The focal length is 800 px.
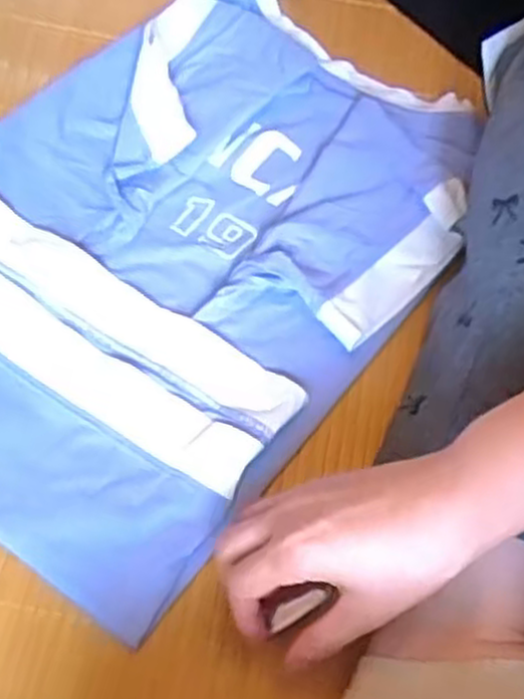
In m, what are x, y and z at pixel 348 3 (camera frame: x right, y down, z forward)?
(0.070, -0.280, 0.682)

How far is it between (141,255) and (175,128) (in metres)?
0.10

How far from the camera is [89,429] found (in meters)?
0.47

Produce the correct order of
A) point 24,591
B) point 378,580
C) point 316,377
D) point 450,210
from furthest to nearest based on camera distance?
point 450,210, point 316,377, point 24,591, point 378,580

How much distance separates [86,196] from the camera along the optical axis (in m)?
0.56

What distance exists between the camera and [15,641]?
1.396 feet

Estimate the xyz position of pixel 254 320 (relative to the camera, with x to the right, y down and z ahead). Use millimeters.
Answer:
(-5, -18, 526)

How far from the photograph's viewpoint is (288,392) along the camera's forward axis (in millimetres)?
494

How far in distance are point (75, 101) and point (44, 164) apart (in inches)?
2.36

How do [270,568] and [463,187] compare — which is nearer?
[270,568]

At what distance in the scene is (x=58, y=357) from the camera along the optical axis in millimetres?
502

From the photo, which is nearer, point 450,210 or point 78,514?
point 78,514

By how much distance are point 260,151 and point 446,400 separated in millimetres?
238

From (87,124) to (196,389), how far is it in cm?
22.8

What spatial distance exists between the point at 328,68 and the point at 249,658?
44.4 centimetres

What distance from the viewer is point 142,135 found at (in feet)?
1.89

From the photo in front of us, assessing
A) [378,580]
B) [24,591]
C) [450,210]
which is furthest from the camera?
[450,210]

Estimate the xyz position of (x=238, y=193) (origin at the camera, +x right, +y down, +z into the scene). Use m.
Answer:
(-0.017, -0.108, 0.573)

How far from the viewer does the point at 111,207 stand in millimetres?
555

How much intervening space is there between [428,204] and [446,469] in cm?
25.6

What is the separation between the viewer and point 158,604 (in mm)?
432

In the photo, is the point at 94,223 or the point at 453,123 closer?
the point at 94,223

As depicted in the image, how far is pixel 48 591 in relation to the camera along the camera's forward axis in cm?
43.8
